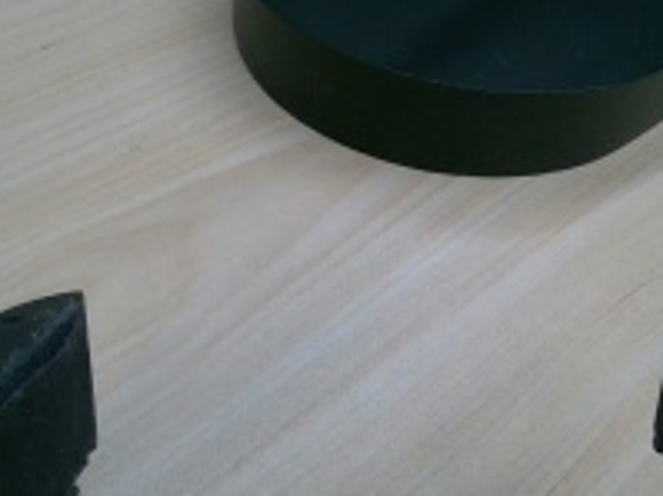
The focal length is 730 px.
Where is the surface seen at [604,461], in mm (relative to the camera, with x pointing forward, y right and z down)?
(157, 60, 47)

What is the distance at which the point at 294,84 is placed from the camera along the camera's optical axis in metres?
0.21

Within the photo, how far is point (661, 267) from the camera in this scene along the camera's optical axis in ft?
0.63

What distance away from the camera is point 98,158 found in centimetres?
20.7

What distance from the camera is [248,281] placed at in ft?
0.60

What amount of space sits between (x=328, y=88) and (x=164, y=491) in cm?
11.7

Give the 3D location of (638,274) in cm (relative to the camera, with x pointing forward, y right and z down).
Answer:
(19.1, 8.0, 0.7)

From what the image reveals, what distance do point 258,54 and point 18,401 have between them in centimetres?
16.8

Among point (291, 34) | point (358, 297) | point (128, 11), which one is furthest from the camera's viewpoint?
point (128, 11)

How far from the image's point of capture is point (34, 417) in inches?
2.98

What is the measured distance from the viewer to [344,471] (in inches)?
5.97

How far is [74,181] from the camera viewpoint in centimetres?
20.1

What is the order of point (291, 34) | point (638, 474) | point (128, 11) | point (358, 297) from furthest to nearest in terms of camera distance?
point (128, 11) → point (291, 34) → point (358, 297) → point (638, 474)

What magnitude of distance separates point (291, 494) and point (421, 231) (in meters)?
0.08

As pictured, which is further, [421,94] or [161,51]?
[161,51]

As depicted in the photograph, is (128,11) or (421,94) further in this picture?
(128,11)

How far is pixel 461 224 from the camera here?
0.653ft

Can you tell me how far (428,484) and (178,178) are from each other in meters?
0.11

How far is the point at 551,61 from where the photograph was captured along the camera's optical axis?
24.5 centimetres

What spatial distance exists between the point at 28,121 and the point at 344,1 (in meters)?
0.12

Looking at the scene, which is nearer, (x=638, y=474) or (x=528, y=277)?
(x=638, y=474)

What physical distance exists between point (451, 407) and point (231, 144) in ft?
0.33

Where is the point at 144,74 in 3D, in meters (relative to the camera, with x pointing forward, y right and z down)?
(0.232, -0.060, -0.055)
